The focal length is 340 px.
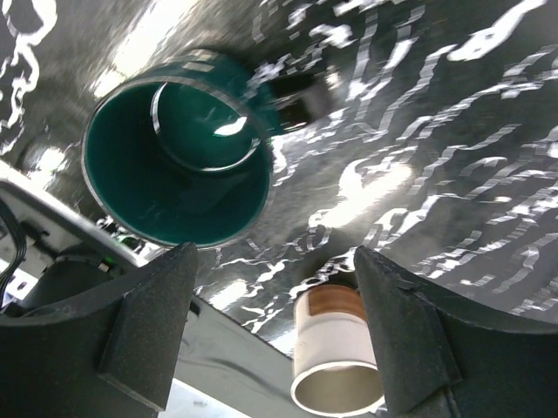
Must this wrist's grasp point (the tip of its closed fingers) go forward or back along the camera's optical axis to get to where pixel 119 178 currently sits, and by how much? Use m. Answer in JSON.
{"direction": "forward", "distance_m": 0.023}

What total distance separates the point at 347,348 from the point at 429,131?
167 mm

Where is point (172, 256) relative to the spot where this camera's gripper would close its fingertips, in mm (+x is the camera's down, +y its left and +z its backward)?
(-3, 39, 21)

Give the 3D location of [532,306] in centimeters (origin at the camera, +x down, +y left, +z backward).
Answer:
(9.3, -25.0, -33.3)

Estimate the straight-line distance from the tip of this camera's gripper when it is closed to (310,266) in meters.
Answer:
0.157

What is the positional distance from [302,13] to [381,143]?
0.324 feet

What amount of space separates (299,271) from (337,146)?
0.120m

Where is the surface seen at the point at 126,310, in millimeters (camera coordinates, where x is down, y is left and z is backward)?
(24, 37, -82)

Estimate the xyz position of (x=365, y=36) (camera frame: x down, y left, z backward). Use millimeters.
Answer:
(-106, -51, -202)

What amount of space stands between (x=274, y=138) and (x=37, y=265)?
229 mm

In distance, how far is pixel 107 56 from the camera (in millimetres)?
206

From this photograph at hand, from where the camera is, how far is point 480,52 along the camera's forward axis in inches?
8.17

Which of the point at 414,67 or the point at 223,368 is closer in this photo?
the point at 414,67

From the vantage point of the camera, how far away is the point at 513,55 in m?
0.208

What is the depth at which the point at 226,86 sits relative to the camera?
149 millimetres

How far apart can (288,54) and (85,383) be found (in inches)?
7.76

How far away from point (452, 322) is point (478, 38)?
0.658 ft

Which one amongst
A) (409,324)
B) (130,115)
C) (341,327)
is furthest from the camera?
(341,327)

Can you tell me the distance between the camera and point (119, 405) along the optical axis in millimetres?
80

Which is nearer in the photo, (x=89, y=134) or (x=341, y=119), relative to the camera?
(x=89, y=134)

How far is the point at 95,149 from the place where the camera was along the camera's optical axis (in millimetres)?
153

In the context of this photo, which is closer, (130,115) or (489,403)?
(489,403)

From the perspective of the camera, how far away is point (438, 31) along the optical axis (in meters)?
0.201

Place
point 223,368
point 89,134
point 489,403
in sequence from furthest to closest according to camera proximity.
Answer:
1. point 223,368
2. point 89,134
3. point 489,403

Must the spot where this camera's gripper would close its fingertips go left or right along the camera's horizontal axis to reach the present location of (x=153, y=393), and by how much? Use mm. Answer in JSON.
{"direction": "left", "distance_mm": 36}

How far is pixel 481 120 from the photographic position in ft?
0.757

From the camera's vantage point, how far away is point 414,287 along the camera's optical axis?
0.100m
